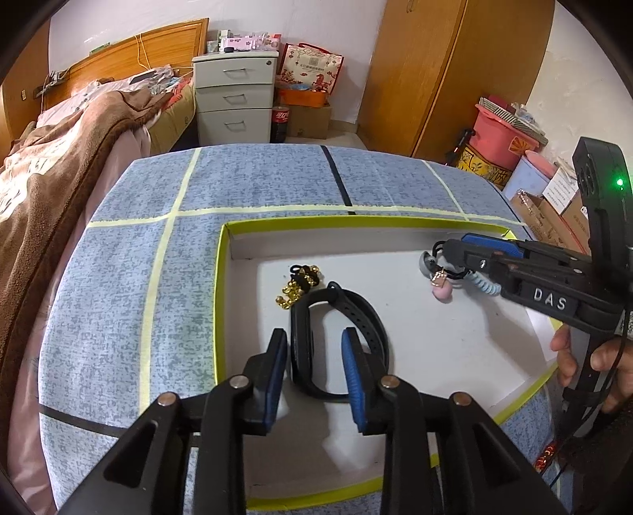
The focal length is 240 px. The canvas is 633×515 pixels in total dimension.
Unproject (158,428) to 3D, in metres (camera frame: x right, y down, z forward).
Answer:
(-0.045, 0.046, 0.050)

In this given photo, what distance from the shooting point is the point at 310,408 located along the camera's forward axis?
0.11 metres

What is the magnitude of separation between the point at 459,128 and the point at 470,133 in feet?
0.18

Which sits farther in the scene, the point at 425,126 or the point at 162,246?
the point at 425,126

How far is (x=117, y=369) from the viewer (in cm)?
10.2

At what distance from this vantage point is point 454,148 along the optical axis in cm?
86.5

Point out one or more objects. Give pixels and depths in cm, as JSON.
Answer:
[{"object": "tray", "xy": [222, 277], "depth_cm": 12.3}]

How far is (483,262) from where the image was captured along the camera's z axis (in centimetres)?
13.3

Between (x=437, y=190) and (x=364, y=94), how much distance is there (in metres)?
1.53

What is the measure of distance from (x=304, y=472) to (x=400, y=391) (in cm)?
7.2

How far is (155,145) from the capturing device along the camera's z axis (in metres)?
0.62

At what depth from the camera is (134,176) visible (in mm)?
204

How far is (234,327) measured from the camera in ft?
0.43

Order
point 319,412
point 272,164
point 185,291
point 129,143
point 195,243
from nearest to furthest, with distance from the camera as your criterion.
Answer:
1. point 319,412
2. point 185,291
3. point 195,243
4. point 272,164
5. point 129,143

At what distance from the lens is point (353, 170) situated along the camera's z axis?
0.25 metres

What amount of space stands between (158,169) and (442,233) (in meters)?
0.30

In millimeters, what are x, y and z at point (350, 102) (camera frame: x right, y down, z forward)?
(263, -1184, 1386)

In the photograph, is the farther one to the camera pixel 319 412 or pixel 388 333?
pixel 388 333
